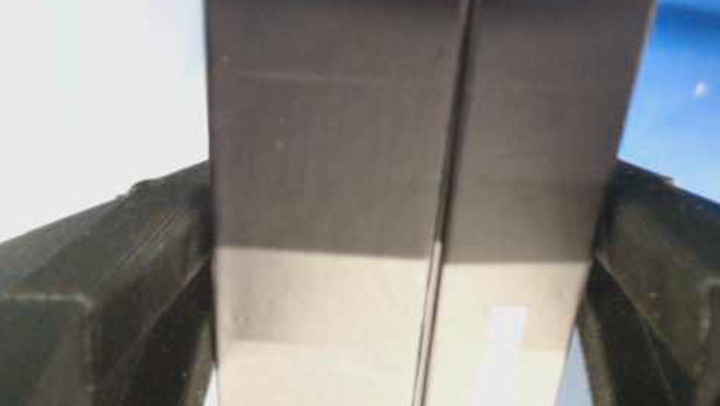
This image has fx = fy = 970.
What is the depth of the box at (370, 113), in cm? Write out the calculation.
Actual span ≈ 4.8 cm
Opposite edges: (208, 113), (625, 113)
Span in the image = 625 - 208 = 417 px
Depth = focal length · actual span / span in the image = 970 · 4.8 / 417 = 11.2 cm
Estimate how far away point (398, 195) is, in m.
0.116
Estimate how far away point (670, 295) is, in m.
0.108
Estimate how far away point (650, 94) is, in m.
0.301
